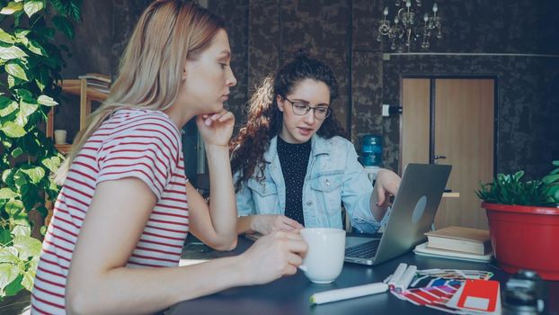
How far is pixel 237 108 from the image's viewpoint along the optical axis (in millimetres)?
6594

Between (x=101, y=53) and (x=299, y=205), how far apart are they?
119 inches

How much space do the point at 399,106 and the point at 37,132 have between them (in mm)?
5459

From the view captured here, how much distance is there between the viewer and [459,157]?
704 cm

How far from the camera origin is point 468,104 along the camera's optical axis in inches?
276

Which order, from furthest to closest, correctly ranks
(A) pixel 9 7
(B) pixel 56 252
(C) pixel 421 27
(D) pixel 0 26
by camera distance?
1. (C) pixel 421 27
2. (D) pixel 0 26
3. (A) pixel 9 7
4. (B) pixel 56 252

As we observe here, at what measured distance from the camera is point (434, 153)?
700cm

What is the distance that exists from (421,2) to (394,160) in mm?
2224

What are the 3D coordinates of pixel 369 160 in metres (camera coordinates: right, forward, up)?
(1.16, 6.34, -0.04)

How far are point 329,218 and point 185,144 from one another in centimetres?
396

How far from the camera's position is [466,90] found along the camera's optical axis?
7.02m

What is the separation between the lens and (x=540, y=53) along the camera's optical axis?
6.88 meters

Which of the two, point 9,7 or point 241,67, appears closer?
point 9,7

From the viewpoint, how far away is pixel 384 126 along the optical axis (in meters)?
6.93

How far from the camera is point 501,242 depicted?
3.28 ft

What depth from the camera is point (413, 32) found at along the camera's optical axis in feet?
21.6

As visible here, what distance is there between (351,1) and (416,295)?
243 inches

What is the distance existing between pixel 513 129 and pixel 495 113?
323 mm

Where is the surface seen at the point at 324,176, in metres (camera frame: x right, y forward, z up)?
(0.19, 2.06, -0.08)

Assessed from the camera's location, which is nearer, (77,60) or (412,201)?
(412,201)

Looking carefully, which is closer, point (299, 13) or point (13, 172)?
point (13, 172)

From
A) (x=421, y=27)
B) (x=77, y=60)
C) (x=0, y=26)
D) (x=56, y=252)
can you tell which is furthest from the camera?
(x=421, y=27)

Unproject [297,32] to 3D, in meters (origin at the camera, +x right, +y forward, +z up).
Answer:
(0.23, 6.55, 1.65)
